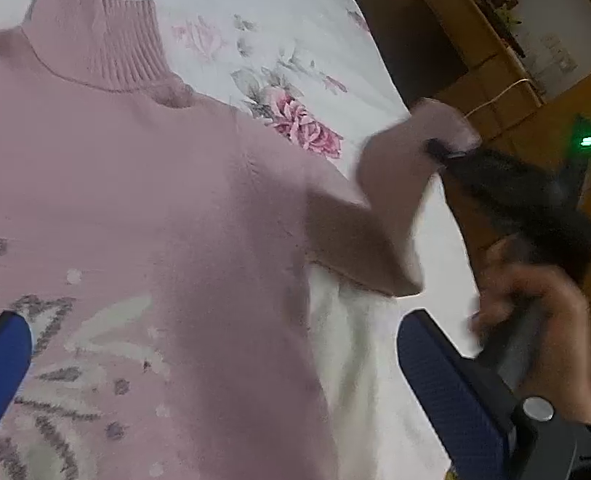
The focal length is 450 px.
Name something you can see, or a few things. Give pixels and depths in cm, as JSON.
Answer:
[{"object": "pink sweater", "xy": [66, 240], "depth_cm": 28.3}]

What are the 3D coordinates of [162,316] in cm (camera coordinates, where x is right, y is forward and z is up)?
(-9.5, 31.1, -5.7)

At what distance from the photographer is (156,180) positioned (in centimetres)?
37.3

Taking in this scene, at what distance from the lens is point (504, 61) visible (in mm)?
1708

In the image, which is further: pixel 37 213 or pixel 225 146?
pixel 225 146

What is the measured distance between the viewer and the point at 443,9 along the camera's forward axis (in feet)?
6.273

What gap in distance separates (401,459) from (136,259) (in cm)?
36.2

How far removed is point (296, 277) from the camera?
43.7 cm

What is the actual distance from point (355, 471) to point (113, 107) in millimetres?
420

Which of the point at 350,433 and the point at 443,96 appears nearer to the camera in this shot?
the point at 350,433

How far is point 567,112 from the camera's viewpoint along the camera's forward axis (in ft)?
4.948

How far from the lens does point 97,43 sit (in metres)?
0.392

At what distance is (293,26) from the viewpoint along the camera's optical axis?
72.6cm

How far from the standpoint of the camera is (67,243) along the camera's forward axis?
283 mm

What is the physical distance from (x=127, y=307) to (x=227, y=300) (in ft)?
0.305

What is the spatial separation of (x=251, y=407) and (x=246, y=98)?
359 millimetres

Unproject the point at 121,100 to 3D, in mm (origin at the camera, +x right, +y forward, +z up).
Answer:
(-163, 386, 132)
